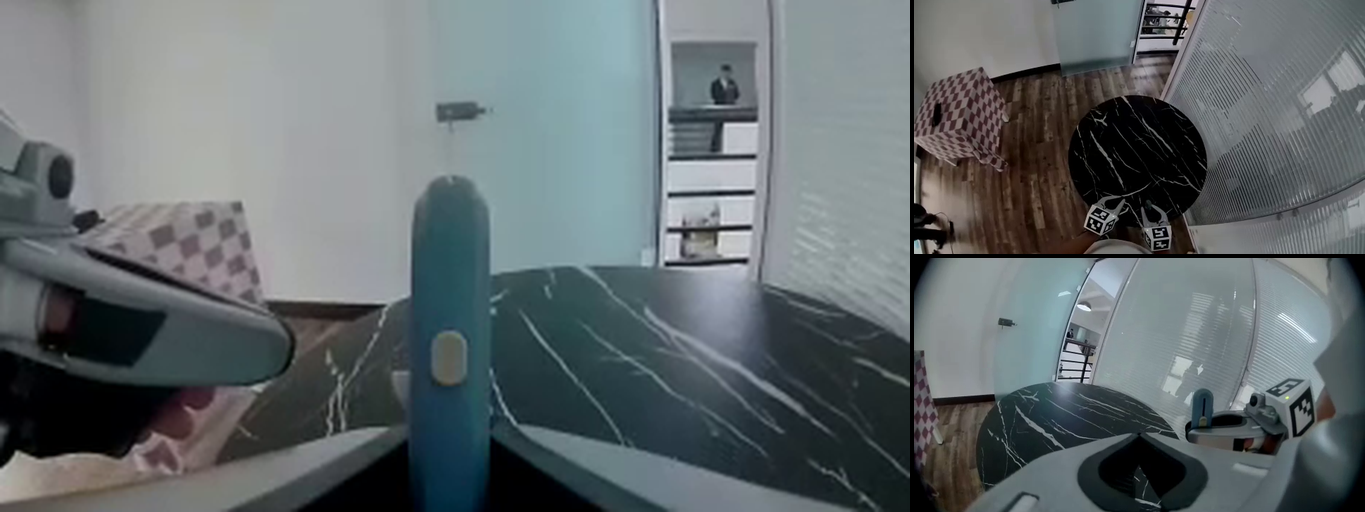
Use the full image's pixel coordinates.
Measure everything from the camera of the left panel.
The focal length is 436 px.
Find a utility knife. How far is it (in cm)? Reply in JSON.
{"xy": [450, 325], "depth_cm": 8.3}
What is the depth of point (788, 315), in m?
0.523
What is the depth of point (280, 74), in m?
1.934
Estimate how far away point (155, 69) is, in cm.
205.3
